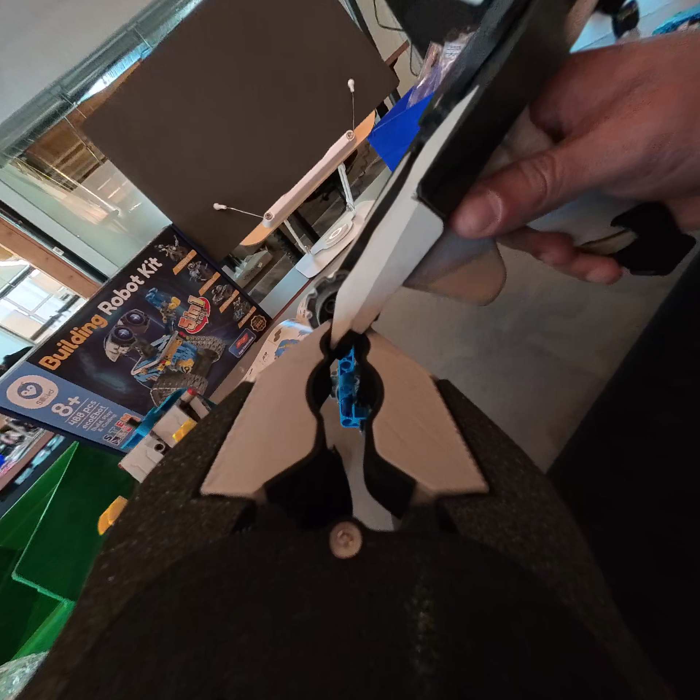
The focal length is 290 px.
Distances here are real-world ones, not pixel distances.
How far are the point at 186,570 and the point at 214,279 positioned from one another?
0.51 meters

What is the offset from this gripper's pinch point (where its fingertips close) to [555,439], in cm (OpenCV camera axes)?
(11.4, 6.4, 0.9)

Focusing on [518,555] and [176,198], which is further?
[176,198]

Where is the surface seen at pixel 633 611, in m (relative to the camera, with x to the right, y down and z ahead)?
(0.096, 0.088, 0.099)

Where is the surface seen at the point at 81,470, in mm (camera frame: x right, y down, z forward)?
(-376, 169, 412)

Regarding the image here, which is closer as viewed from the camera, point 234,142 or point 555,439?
point 555,439

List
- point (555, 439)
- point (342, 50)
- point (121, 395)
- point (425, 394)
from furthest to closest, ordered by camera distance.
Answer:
point (342, 50), point (121, 395), point (555, 439), point (425, 394)

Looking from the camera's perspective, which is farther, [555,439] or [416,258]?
[555,439]

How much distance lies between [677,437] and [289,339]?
14.91 inches

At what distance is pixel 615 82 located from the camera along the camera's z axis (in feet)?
0.33

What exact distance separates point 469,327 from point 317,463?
8.57 inches

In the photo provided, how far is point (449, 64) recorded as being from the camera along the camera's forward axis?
0.50 metres

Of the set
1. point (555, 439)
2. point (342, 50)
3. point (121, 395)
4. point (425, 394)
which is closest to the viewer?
point (425, 394)

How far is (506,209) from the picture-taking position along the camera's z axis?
4.04 inches

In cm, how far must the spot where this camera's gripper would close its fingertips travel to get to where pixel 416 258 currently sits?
5.7

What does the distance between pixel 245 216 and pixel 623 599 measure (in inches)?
22.61

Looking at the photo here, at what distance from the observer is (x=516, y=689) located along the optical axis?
0.04m

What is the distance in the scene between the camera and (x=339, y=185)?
8.460ft

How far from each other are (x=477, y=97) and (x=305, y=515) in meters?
0.23

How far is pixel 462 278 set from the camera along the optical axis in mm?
119

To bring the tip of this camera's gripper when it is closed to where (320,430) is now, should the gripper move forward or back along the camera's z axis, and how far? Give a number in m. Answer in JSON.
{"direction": "back", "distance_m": 0.076}

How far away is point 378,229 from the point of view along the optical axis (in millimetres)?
112

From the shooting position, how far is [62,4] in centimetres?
247.7

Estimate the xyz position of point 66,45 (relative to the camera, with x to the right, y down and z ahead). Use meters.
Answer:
(-2.471, -2.652, 2.557)

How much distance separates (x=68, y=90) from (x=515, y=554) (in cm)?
450.4

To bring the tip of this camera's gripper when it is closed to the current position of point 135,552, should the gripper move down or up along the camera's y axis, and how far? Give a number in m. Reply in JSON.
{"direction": "down", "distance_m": 0.051}

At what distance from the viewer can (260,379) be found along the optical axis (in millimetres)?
95
